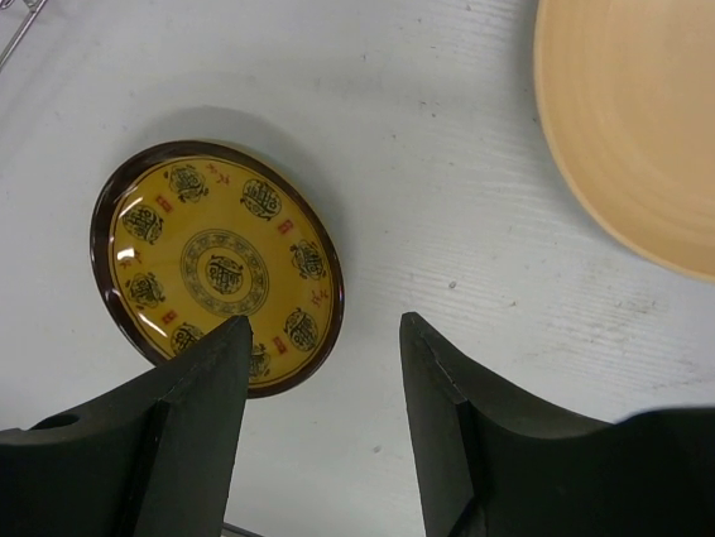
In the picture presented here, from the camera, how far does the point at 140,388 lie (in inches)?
3.52

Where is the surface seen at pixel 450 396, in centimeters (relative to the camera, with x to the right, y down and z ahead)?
(1.6, 2.1, 8.5)

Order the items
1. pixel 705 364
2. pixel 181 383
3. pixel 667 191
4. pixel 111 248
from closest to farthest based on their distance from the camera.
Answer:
1. pixel 181 383
2. pixel 667 191
3. pixel 705 364
4. pixel 111 248

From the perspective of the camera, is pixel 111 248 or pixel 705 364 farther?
pixel 111 248

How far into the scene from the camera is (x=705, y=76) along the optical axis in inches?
7.94

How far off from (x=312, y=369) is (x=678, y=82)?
21.4 cm

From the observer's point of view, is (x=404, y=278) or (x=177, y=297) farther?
(x=177, y=297)

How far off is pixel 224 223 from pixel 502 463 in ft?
0.765

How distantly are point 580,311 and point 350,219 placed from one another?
0.410ft

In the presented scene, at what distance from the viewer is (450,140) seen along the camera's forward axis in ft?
0.769

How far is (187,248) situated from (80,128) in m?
0.090

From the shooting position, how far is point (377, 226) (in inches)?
10.17

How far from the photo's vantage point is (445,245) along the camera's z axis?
255mm

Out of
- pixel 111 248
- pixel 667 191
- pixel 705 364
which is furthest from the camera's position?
pixel 111 248

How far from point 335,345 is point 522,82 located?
169mm

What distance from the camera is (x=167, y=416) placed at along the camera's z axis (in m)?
0.077

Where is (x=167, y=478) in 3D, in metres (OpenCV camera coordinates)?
(-0.029, 0.033, 0.077)

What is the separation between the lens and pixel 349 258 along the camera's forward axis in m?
0.268

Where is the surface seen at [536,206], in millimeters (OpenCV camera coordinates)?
(85, -29, 238)

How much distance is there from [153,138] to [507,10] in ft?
0.613

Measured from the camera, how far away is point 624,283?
24.3cm

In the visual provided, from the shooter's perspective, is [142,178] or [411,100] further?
[142,178]

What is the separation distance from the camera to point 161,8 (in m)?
0.237
